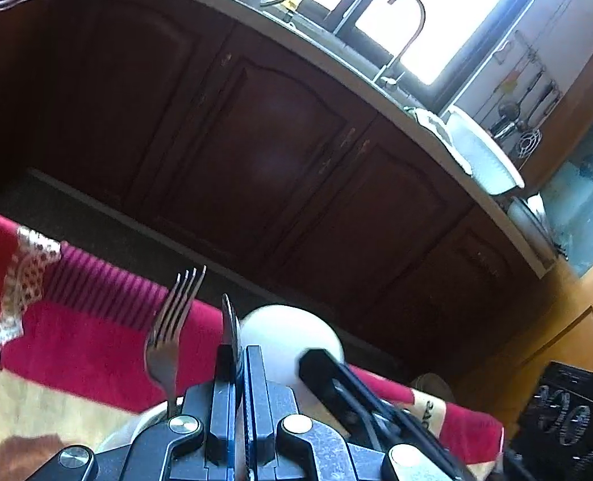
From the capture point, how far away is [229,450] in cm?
7.1

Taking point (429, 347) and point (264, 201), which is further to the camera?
point (429, 347)

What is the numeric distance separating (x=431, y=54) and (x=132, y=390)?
61.64 inches

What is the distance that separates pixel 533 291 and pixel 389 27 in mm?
1158

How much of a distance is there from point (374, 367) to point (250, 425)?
1.34 meters

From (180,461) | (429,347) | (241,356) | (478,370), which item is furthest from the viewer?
(429,347)

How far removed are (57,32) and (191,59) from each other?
1.241ft

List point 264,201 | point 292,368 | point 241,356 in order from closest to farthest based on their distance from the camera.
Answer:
point 241,356 < point 292,368 < point 264,201

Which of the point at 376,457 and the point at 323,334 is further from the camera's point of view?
the point at 323,334

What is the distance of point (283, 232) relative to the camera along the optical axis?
1044 millimetres

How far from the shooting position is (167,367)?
143 mm

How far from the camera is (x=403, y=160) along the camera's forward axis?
0.90 m

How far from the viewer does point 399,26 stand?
1.20 meters

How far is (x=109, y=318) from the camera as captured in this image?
0.26 meters

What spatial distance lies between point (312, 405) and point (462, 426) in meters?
0.46

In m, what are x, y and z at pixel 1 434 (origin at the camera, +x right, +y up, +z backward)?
(-0.213, -0.142, -0.159)

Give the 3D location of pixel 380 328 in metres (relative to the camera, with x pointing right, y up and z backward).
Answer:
(0.325, -0.325, -1.277)

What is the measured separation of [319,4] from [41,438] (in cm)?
152.5

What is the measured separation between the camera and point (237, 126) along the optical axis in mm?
856

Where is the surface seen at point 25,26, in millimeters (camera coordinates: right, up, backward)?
(-543, 491, -478)

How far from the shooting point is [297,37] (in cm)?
71.8

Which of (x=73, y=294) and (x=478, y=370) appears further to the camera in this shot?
(x=478, y=370)

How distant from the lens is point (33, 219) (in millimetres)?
804
